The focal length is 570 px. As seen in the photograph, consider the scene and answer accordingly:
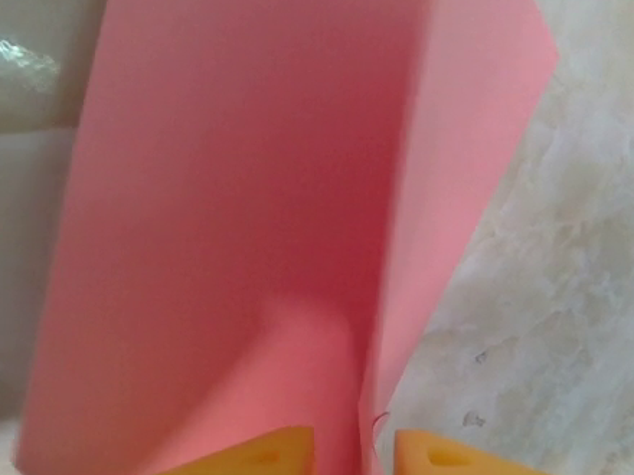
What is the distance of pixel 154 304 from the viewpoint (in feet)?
0.333

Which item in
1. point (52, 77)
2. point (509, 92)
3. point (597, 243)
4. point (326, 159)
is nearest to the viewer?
point (52, 77)

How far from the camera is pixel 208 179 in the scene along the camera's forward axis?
9.9 cm

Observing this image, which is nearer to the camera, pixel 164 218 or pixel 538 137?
pixel 164 218

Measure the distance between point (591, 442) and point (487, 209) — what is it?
18.4 cm

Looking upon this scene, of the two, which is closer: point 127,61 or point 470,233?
point 127,61

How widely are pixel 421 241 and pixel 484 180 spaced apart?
0.024 m

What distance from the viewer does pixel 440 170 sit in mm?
132

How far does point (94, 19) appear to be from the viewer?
0.265 ft

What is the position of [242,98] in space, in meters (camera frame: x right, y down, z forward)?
(-0.012, -0.023, 0.097)

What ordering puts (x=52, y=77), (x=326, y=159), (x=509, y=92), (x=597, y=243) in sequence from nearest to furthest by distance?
1. (x=52, y=77)
2. (x=326, y=159)
3. (x=509, y=92)
4. (x=597, y=243)

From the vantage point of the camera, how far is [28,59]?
78mm

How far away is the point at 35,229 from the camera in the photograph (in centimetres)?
8.6

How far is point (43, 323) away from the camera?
92mm

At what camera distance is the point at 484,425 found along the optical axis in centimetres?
19.4

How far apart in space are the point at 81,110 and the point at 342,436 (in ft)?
0.335

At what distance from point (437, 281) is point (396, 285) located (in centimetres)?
1.5

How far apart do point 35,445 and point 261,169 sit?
0.202ft

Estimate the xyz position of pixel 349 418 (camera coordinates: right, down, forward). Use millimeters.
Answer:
(9, 47, 146)

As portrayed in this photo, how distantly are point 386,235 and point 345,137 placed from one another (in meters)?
0.028

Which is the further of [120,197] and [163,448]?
[163,448]

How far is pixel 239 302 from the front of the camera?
0.112 metres

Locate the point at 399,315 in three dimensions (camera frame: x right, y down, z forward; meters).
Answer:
(0.021, 0.020, 0.143)
